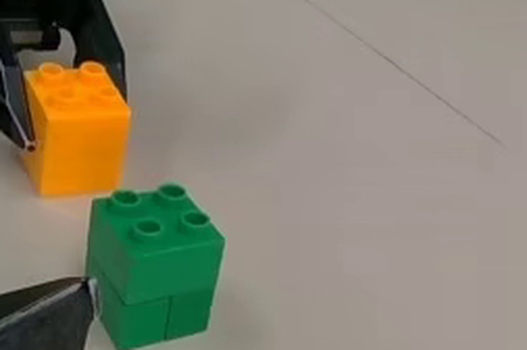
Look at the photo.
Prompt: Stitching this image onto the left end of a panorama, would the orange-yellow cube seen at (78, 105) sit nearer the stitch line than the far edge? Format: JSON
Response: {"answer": "no"}

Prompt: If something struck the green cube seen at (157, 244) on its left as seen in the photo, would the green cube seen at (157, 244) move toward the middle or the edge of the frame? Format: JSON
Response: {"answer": "the middle"}

